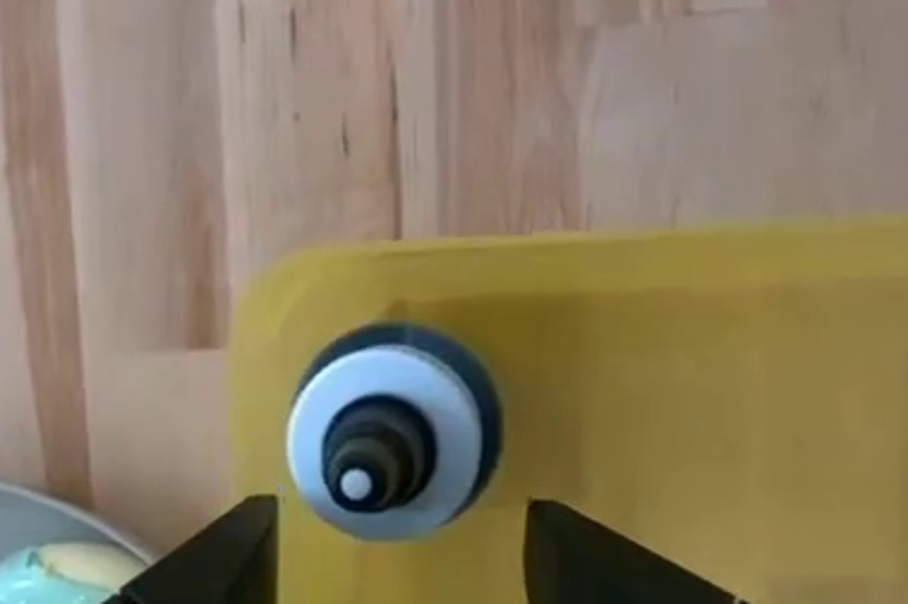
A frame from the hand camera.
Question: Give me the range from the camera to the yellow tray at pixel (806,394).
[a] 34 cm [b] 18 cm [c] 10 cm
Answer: b

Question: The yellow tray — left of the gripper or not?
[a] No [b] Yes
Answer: a

